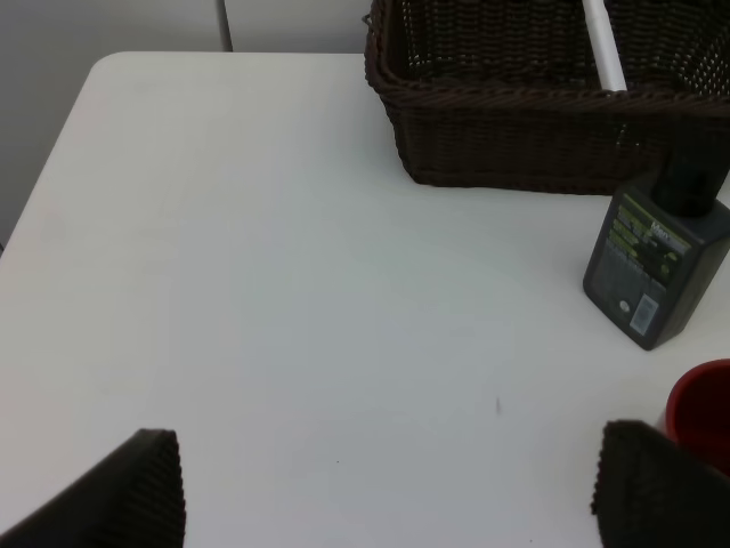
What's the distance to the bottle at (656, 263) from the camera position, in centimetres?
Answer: I'd estimate 40.9 centimetres.
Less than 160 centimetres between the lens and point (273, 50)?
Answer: yep
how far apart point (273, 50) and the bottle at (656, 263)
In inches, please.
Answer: Looks like 17.9 inches.
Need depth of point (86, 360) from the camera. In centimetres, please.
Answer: Roughly 44.3 centimetres.
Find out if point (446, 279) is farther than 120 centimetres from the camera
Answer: nope
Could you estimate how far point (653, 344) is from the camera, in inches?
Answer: It's roughly 17.8 inches from the lens.
